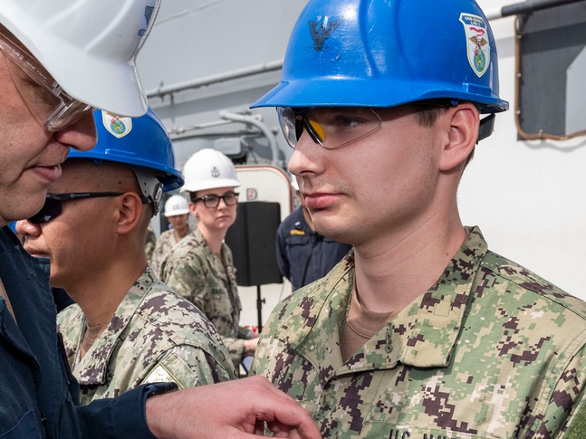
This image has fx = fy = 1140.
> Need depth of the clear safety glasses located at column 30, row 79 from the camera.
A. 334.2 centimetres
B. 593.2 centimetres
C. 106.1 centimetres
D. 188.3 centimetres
C.
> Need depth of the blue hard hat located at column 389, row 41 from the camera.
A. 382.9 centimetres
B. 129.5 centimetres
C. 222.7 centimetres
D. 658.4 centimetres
B.
